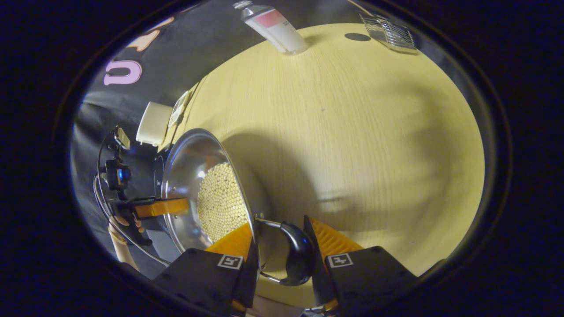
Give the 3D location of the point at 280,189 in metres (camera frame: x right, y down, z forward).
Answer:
(-0.002, 0.039, 0.176)

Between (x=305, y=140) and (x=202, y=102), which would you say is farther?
(x=202, y=102)

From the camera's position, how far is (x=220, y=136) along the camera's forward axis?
0.848 ft

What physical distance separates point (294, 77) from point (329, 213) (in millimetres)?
227

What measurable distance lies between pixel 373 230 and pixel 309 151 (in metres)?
0.129

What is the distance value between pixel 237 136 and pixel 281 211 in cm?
15.5

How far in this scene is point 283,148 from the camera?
0.597 feet

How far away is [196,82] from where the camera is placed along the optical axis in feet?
1.408

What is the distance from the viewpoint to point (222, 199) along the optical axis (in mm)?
219

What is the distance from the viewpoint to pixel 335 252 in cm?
7.1

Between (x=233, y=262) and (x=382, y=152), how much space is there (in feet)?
0.542

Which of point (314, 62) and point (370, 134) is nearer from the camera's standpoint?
point (370, 134)

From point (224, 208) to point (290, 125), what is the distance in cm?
18.4

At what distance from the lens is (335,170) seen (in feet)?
0.478

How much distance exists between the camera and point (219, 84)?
314 mm

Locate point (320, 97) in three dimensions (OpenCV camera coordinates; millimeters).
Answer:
(50, -96, 165)

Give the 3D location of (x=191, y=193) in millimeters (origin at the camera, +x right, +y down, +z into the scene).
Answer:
(-209, 83, 271)

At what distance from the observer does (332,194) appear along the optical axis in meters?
0.143

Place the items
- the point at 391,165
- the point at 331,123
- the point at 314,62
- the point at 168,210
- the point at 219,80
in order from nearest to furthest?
1. the point at 391,165
2. the point at 331,123
3. the point at 314,62
4. the point at 168,210
5. the point at 219,80

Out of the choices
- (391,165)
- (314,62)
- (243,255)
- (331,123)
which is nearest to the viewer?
(243,255)

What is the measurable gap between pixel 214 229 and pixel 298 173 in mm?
211

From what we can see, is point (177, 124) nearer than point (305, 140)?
No

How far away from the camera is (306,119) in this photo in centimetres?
17.1
